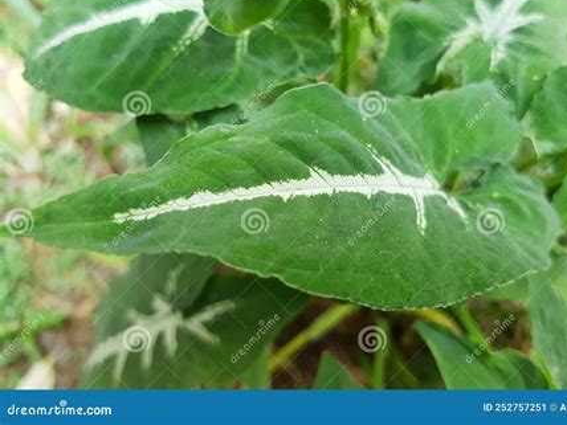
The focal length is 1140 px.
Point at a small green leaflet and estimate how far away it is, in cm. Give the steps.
Pixel: (331, 200)
Edge pixels: (33, 212), (542, 196)
Span in pixels = sqrt((542 - 33)^2 + (212 - 196)^2) = 509 px
Actual span ≈ 11.0 cm
Distance = focal length * actual span / span in pixels = 1140 * 11.0 / 509 = 24.6 cm
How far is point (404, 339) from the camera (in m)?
0.350
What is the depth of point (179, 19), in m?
0.306
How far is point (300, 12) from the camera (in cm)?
31.4
